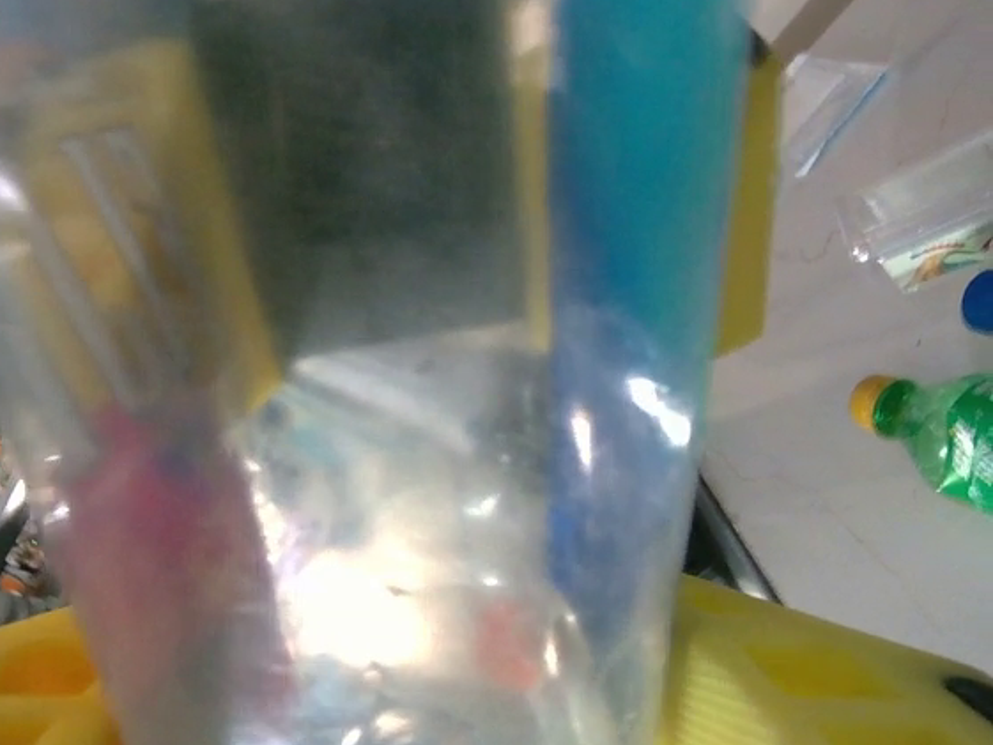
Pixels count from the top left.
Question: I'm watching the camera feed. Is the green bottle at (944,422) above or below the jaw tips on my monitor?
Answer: The green bottle at (944,422) appears above the jaw tips in the image.

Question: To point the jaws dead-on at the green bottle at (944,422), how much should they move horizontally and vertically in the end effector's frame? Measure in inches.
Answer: The alignment correction needed for the green bottle at (944,422) in gripper coordinates is 8.8 in to the right and 3.5 in down.

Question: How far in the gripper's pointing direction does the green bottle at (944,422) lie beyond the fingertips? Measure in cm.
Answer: The forward offset of the green bottle at (944,422) from the gripper's fingertips along the gripper's axis is 18.6 cm.

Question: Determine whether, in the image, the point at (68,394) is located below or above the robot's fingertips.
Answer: The point at (68,394) appears above the robot's fingertips in the image.

